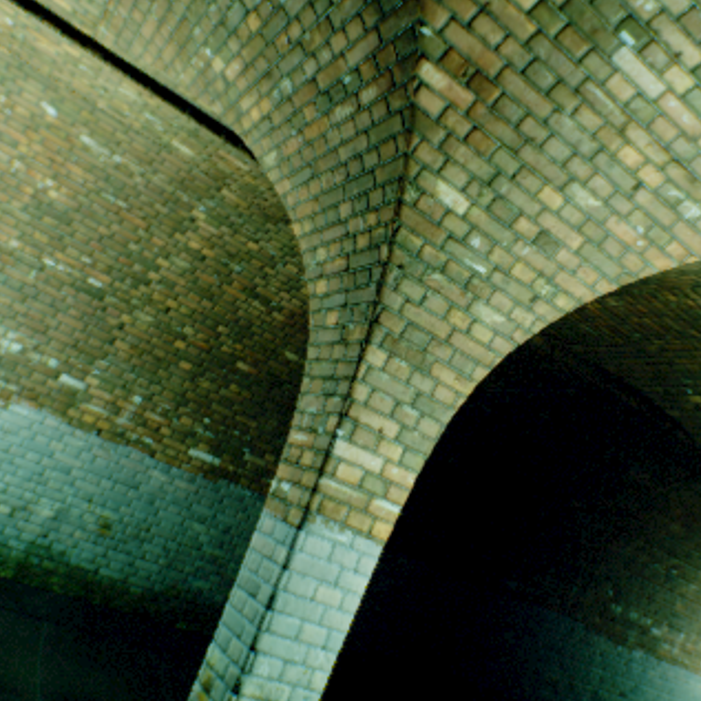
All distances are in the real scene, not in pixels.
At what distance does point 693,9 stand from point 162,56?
3396 millimetres

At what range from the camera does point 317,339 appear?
3.89m

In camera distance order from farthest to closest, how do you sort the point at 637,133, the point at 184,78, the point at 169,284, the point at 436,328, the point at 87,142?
the point at 169,284 > the point at 87,142 > the point at 184,78 > the point at 436,328 > the point at 637,133

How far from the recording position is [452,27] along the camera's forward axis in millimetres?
2824

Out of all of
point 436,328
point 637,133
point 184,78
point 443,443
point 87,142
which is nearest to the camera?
point 637,133

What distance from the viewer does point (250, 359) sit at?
8.21m

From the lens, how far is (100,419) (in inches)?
303

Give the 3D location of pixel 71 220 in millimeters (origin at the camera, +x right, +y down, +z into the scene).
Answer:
(-2707, -1300, 7104)

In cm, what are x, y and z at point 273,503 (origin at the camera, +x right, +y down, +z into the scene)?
(-38, 77, 367)

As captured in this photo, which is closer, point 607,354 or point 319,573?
point 319,573

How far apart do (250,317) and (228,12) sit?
4.34 metres

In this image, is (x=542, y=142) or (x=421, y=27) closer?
(x=421, y=27)

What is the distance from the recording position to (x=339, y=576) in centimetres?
342

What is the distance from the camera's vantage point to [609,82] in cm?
297

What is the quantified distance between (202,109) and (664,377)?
4715 millimetres

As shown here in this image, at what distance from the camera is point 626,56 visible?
287 centimetres

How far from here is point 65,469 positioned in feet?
24.8

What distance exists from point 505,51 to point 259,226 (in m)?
4.47

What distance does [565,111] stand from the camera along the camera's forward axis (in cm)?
307

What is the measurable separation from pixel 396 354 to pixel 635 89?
63.6 inches

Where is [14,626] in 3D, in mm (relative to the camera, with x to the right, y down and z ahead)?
(-3158, 2600, 7017)

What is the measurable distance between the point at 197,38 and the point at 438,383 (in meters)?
2.58

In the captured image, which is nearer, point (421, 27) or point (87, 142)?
point (421, 27)
